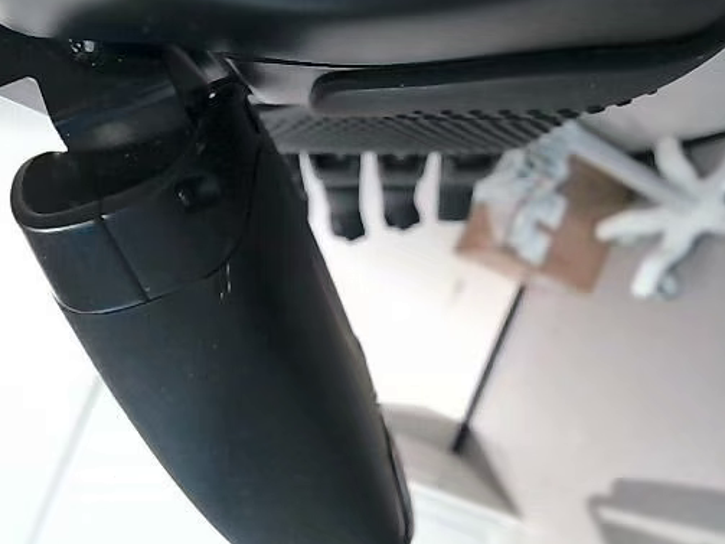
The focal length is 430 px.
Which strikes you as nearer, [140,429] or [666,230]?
[140,429]

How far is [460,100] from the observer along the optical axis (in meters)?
0.059

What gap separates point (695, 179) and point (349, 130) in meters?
1.219

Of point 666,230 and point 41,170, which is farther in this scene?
point 666,230

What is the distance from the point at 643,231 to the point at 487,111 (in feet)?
4.002

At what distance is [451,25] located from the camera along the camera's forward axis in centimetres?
4.6

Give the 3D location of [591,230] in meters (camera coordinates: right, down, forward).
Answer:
(0.607, -0.111, 1.191)

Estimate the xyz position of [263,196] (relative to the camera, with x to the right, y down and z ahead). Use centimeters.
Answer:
(-1.4, -1.1, 6.2)

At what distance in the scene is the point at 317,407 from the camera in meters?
0.071

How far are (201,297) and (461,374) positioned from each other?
4.645ft

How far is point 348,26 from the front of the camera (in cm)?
4.6

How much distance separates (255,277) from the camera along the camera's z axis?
0.202ft

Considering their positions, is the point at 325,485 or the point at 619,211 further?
the point at 619,211

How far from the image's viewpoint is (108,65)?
0.168ft

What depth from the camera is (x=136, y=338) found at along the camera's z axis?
0.061 meters

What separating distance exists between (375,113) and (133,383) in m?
0.054

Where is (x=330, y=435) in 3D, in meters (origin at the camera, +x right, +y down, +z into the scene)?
(-0.006, 0.028, 0.074)

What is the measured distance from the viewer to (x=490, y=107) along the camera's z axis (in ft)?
0.206

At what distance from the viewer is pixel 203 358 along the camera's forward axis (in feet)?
0.207

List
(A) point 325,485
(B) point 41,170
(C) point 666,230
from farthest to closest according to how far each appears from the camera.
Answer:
(C) point 666,230, (A) point 325,485, (B) point 41,170

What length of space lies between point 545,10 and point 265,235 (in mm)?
42

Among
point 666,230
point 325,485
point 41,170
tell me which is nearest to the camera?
point 41,170

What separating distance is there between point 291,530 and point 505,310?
1.391 meters
